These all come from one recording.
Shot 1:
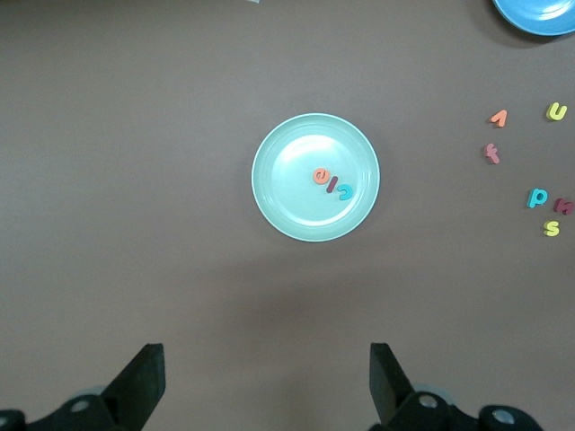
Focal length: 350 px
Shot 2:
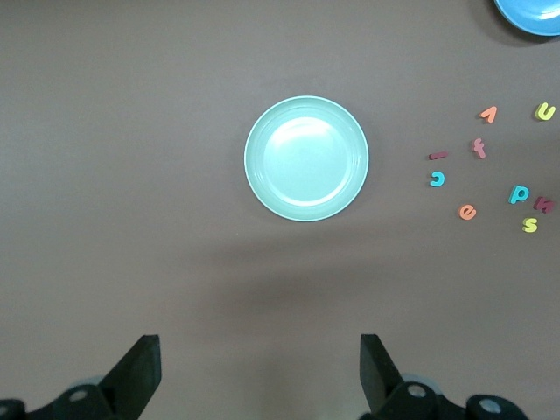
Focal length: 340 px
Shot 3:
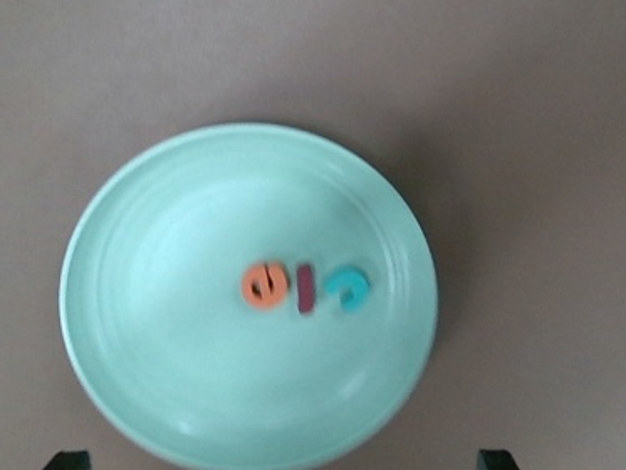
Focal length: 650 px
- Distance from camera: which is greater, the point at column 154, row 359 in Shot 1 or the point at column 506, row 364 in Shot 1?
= point at column 506, row 364 in Shot 1
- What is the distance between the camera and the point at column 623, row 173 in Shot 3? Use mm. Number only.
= 363
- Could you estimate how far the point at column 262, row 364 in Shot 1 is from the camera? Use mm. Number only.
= 603
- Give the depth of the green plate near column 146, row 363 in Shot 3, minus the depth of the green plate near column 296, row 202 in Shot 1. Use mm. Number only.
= -193
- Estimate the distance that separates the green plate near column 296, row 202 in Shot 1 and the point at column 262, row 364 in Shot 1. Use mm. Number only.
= 288
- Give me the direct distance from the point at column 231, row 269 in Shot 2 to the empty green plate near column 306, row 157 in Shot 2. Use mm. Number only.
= 232
